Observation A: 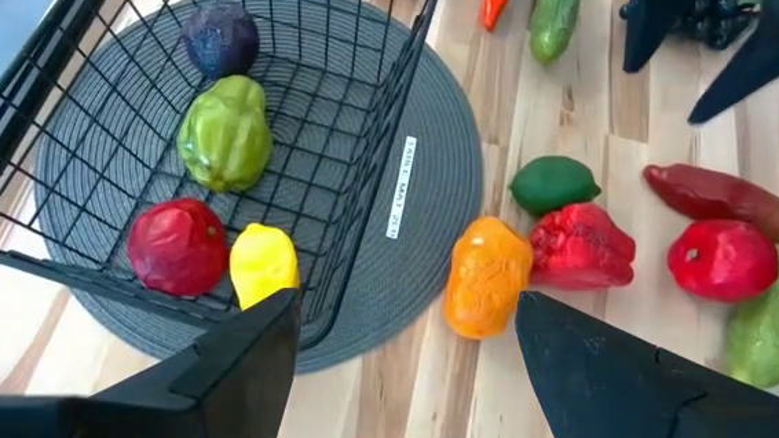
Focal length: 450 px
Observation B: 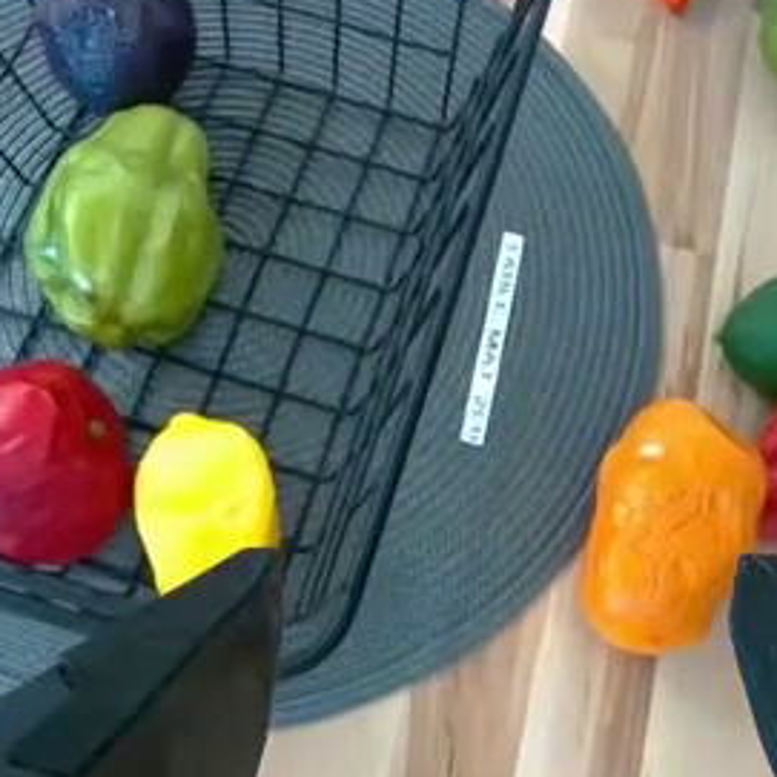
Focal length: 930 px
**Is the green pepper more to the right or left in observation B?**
Left

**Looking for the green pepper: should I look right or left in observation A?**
Left

